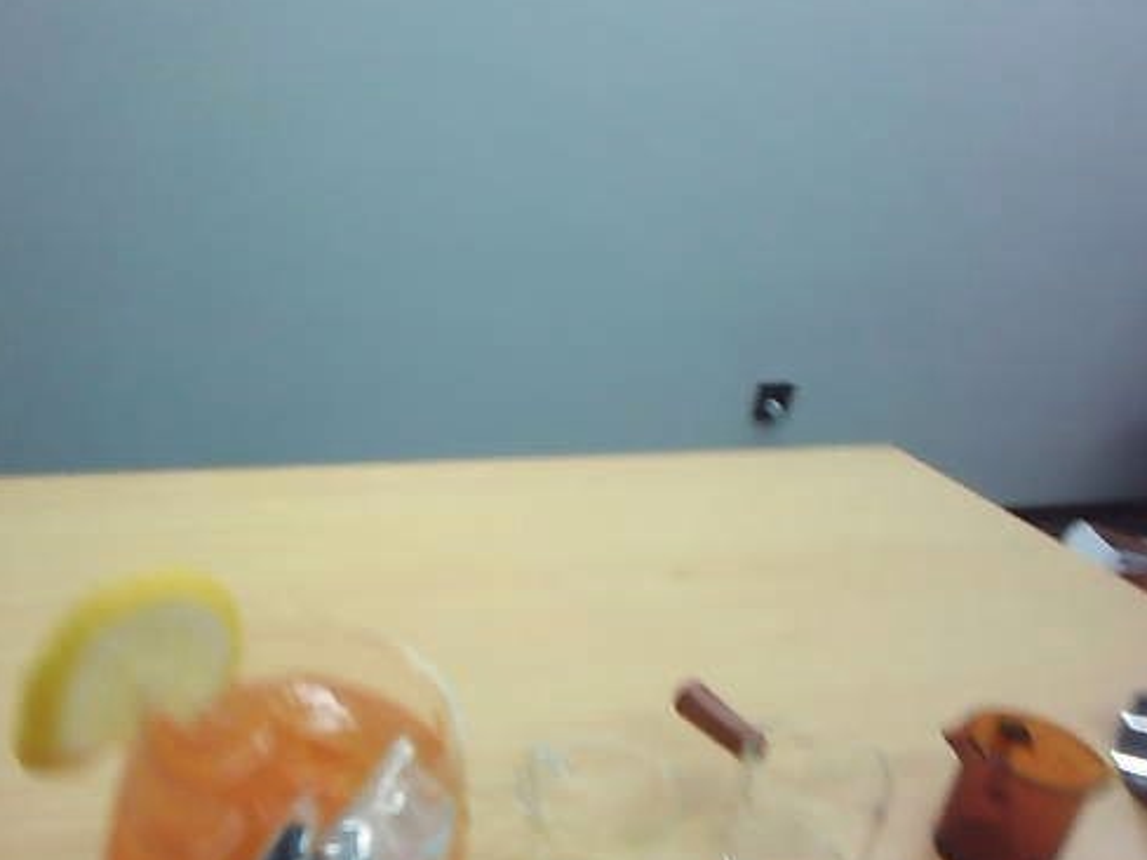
Taking its longest dimension, the lemon slice seen at [151, 640] measures about 44 mm.
Looking through the camera, the lemon slice seen at [151, 640] is about 205 mm away.
